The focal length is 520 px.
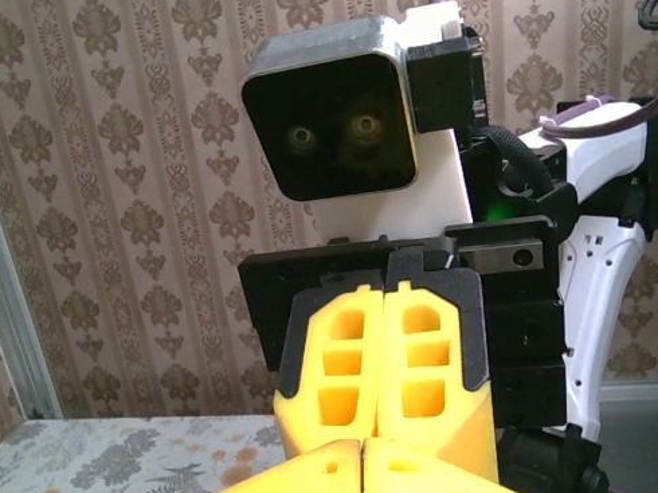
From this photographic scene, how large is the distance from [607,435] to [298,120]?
0.67m

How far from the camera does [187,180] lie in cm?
76.2

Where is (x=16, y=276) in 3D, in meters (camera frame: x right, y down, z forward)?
(-0.500, 0.048, 0.851)

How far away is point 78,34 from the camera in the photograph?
2.386 ft

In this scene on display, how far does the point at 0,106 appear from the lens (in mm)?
775

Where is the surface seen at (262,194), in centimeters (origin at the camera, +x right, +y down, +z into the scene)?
(-9.4, -7.3, 75.0)

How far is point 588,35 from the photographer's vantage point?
0.63 m

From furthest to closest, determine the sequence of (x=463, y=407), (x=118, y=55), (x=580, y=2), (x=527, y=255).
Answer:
(x=118, y=55) > (x=580, y=2) > (x=527, y=255) > (x=463, y=407)

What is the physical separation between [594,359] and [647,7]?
14.65 inches

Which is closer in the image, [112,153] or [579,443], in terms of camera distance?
[579,443]

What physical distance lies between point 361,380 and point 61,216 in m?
0.81

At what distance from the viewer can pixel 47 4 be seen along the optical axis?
0.72m

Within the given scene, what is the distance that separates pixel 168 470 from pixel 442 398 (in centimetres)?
66.3

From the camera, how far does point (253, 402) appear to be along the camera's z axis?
854mm

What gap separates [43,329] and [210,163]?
16.51 inches

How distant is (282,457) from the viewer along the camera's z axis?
0.68 meters

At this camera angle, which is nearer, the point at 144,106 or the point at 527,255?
the point at 527,255

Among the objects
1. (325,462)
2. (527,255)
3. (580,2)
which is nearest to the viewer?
(325,462)

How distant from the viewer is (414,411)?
118 millimetres

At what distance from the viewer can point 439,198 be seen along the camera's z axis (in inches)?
6.55

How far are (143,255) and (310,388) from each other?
741 mm

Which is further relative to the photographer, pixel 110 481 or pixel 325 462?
pixel 110 481

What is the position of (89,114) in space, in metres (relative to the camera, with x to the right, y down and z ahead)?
(-0.337, -0.185, 0.757)
